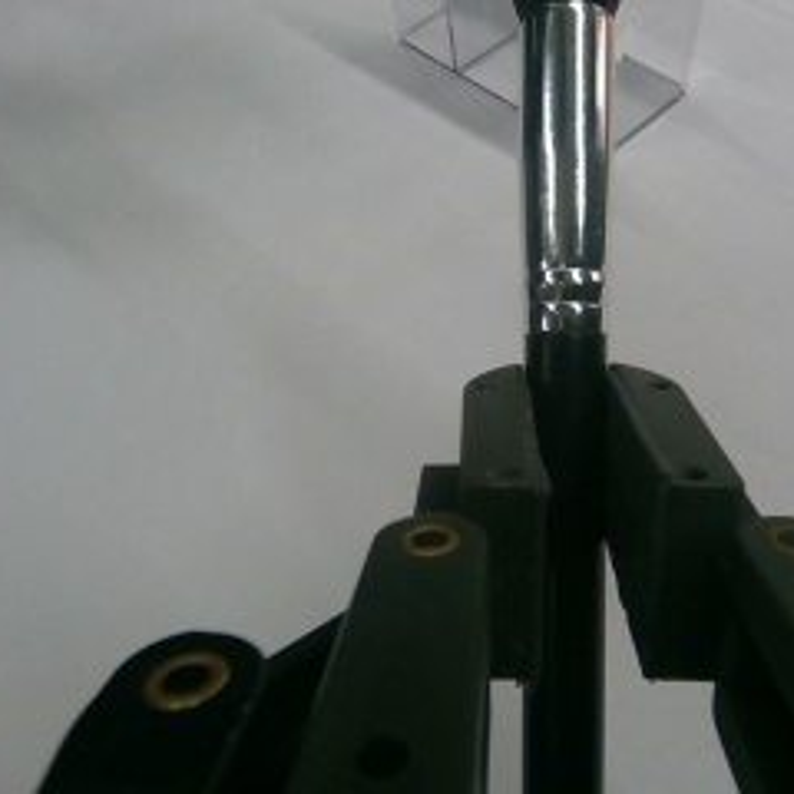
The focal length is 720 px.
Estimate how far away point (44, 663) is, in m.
0.198
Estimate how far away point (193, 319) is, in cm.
25.7
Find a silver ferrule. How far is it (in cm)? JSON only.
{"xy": [564, 269], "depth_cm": 9.7}
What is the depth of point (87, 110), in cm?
32.3
